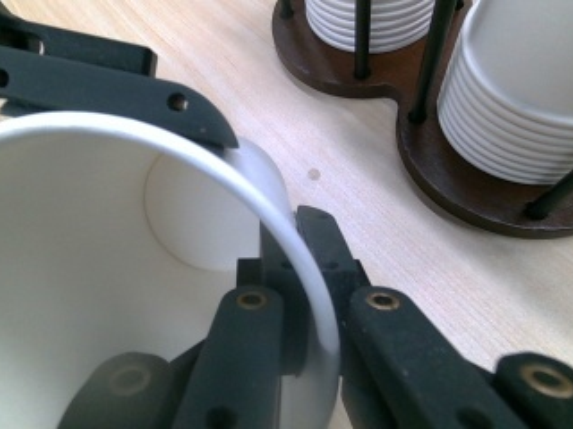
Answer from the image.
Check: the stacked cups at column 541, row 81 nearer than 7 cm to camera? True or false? false
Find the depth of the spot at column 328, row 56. about 21.4 cm
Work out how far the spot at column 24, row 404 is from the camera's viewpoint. about 8.6 cm
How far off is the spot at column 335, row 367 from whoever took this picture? about 7.4 cm
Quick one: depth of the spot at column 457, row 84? about 15.9 cm
